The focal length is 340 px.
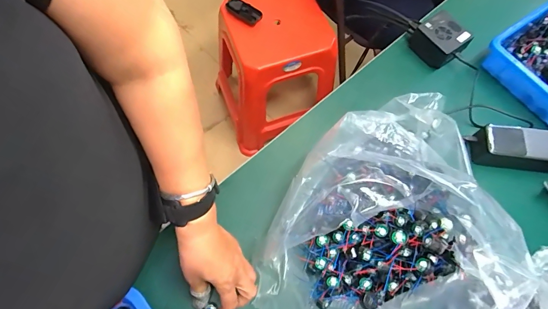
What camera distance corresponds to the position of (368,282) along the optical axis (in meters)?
0.428

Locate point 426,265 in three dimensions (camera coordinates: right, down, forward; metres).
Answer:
(0.176, 0.127, 0.390)

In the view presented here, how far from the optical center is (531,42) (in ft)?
2.048

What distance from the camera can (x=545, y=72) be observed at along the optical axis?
23.35 inches

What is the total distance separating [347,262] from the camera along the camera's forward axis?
44.0 cm

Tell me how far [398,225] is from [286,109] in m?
1.146

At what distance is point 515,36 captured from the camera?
2.073 feet

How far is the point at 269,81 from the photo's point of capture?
39.08 inches

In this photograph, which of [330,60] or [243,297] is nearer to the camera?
[243,297]

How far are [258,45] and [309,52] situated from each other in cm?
15.0

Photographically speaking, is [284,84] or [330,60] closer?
[330,60]

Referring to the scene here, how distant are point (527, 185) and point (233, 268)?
483 millimetres

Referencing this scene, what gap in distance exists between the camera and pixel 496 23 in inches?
33.80

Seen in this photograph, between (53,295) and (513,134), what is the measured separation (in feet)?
2.075

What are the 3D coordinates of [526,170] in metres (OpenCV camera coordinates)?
(0.415, 0.026, 0.559)

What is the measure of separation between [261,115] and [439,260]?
2.697 ft

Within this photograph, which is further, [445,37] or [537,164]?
[445,37]

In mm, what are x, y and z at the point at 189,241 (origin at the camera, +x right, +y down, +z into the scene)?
(-100, 103, 399)

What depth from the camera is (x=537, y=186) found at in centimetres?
54.1

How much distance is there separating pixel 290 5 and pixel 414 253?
2.818 feet

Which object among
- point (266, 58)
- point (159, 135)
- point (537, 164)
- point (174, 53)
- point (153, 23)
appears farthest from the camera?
point (266, 58)

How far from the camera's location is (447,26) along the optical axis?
0.604m

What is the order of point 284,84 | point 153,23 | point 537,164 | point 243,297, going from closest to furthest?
point 153,23 < point 243,297 < point 537,164 < point 284,84
